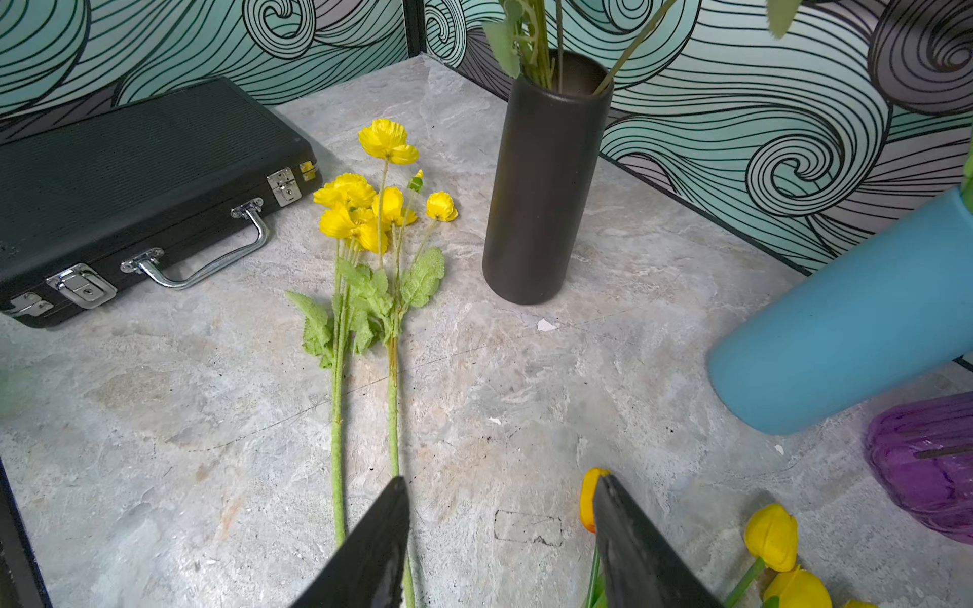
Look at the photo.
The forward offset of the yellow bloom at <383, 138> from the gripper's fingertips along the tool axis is 37 centimetres.
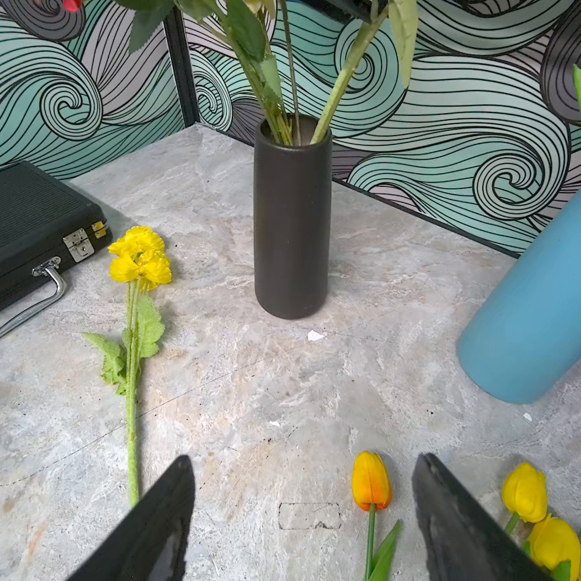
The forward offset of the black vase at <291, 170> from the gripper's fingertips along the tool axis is 25 centimetres.
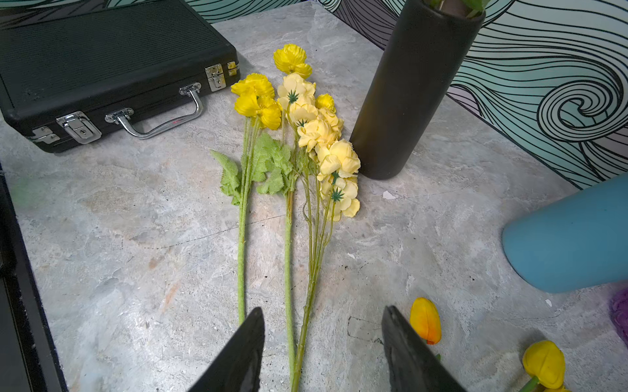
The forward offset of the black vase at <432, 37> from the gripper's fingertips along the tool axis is 18 centimetres.
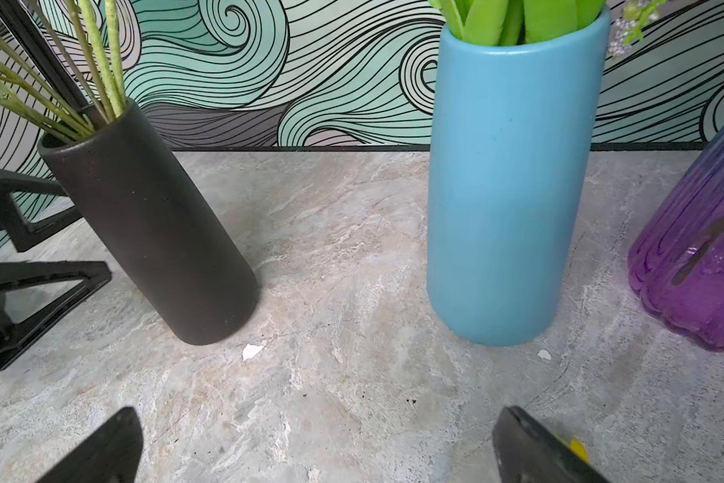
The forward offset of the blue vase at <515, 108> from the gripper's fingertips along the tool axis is 11 centimetres.
